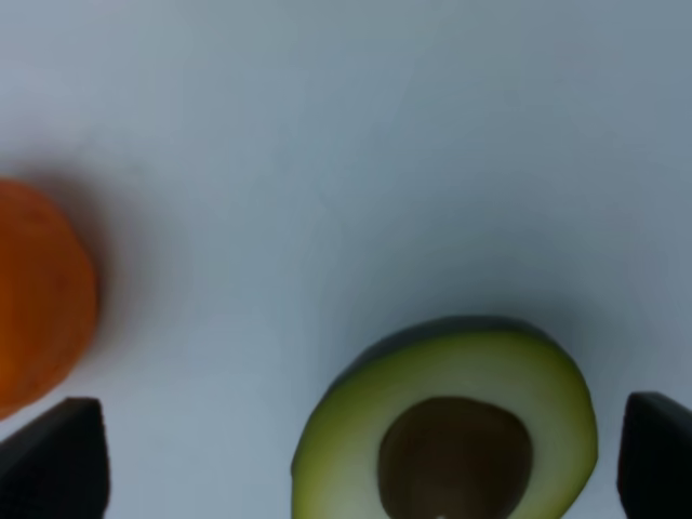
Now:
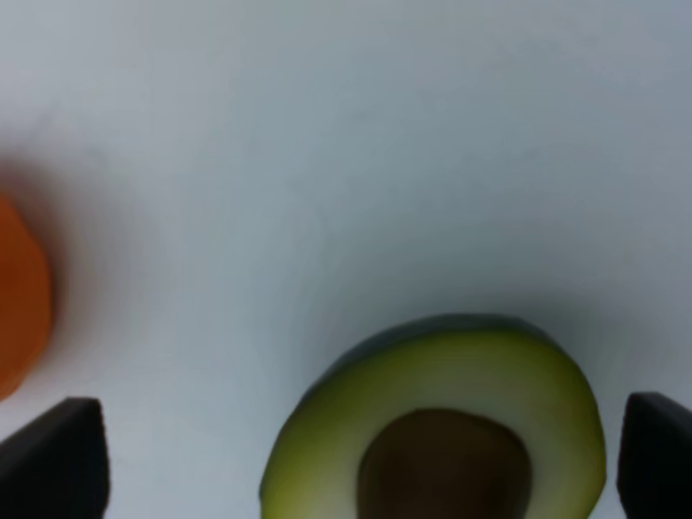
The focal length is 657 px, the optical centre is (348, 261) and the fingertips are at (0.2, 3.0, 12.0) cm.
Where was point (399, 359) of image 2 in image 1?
[416, 357]
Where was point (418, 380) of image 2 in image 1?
[434, 374]
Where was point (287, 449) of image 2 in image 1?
[316, 431]
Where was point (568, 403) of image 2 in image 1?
[565, 396]
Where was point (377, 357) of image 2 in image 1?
[397, 355]
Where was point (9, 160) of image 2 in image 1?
[58, 174]
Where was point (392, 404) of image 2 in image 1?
[410, 395]
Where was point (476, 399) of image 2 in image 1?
[484, 390]
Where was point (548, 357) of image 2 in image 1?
[548, 356]
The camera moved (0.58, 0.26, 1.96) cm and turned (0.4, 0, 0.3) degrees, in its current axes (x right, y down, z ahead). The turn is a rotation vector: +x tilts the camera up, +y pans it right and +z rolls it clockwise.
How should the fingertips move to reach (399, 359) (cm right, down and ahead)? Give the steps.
Match in image 1: (416, 357)
Lens distortion: small
Corrected for the turn = (416, 357) rotated by (-0.4, 0, -0.3) degrees = (417, 361)
Disparity in x = 417 - 399 = 18 px
Pixels from centre = 417 - 348 = 69 px
Depth = (focal length * move right - pixels from centre * move ahead) / disparity = (657 * 0.58 - 69 * 1.96) / 18 = (381.06 - 135.24) / 18 = 245.82 / 18 = 13.7 cm
Right of the camera = (x - centre x) * depth / focal length = (399 - 348) * 13.7 / 657 = 1.1 cm
Down from the camera = (y - centre y) * depth / focal length = (359 - 261) * 13.7 / 657 = 2.0 cm
Offset = (right, down, depth) - fingertips = (1.1, 2.0, 13.7) - (0.2, 3.0, 12.0) = (0.9, -1.0, 1.7) cm
Would closing now pinch that exact spot? no
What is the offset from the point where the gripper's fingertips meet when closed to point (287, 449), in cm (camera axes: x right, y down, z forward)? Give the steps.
Match in image 1: (316, 431)
Lens distortion: small
Corrected for the turn = (316, 431) rotated by (-0.4, 0, -0.3) degrees = (317, 436)
Disparity in x = 317 - 287 = 30 px
Pixels from centre = 317 - 348 = -31 px
Depth = (focal length * move right - pixels from centre * move ahead) / disparity = (657 * 0.58 - (-31) * 1.96) / 30 = (381.06 - (-60.76)) / 30 = 441.82 / 30 = 14.7 cm
Right of the camera = (x - centre x) * depth / focal length = (287 - 348) * 14.7 / 657 = -1.4 cm
Down from the camera = (y - centre y) * depth / focal length = (449 - 261) * 14.7 / 657 = 4.2 cm
Offset = (right, down, depth) - fingertips = (-1.4, 4.2, 14.7) - (0.2, 3.0, 12.0) = (-1.6, 1.2, 2.7) cm
Would closing now pinch that exact spot? no
